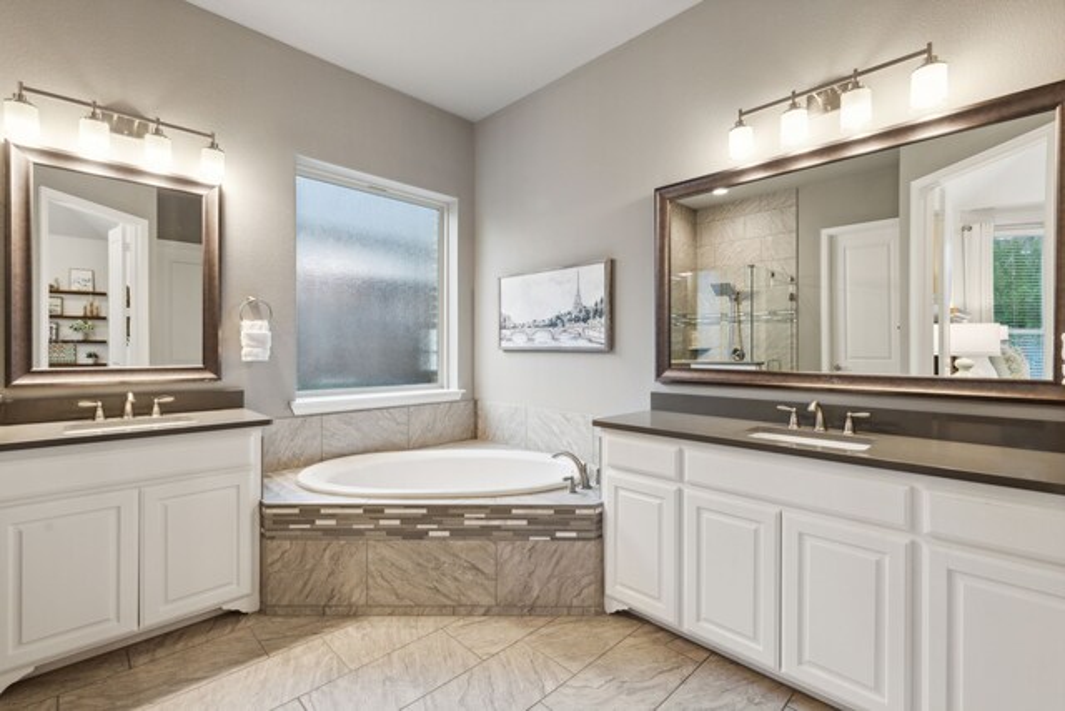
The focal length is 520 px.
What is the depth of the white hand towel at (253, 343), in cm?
254.3
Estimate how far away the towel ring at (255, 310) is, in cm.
264.6
